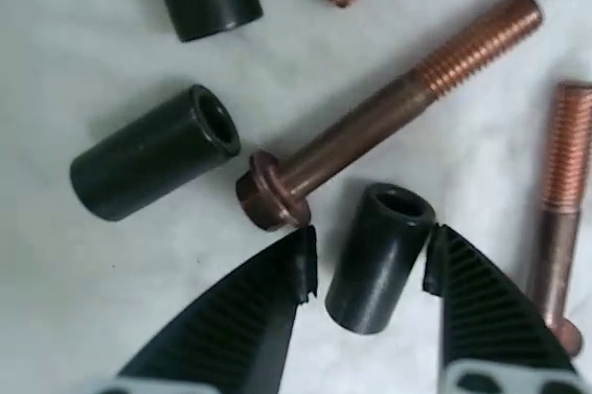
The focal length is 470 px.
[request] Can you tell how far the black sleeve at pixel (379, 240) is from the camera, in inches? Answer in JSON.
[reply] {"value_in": 4.3}
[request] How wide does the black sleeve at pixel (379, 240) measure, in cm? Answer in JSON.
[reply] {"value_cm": 1.7}
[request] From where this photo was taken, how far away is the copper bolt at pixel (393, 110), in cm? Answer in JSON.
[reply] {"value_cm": 9.9}
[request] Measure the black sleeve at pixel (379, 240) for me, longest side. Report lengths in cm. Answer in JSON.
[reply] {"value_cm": 3.8}
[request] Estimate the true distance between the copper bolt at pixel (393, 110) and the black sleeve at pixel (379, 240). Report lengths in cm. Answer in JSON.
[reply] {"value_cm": 3.0}
